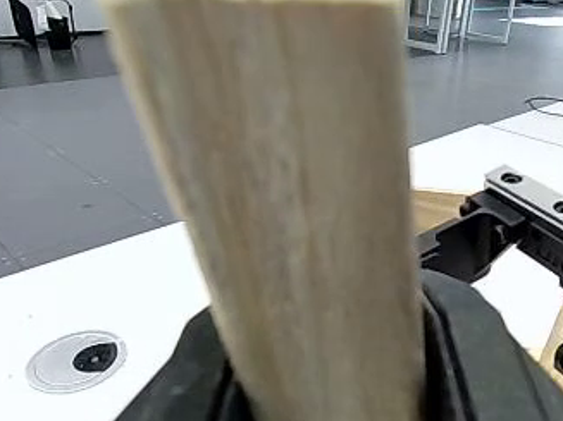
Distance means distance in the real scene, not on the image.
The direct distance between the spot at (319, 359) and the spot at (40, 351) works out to 36cm.
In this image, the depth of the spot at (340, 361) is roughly 6cm.
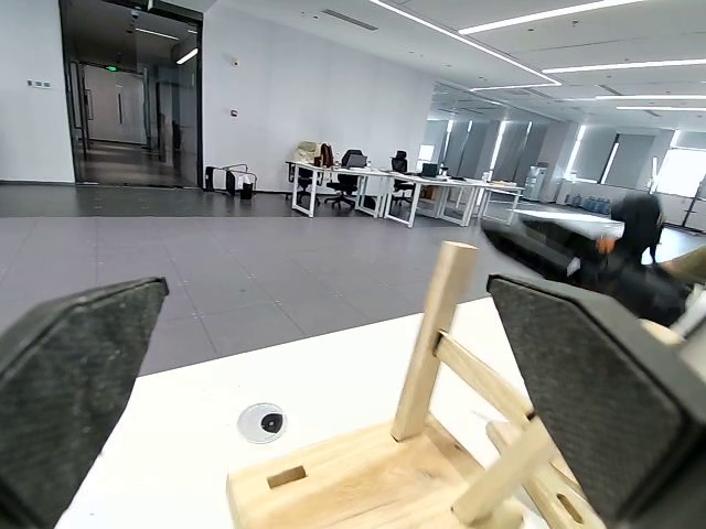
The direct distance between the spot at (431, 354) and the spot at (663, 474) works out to 30cm.
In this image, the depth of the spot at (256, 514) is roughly 28cm.
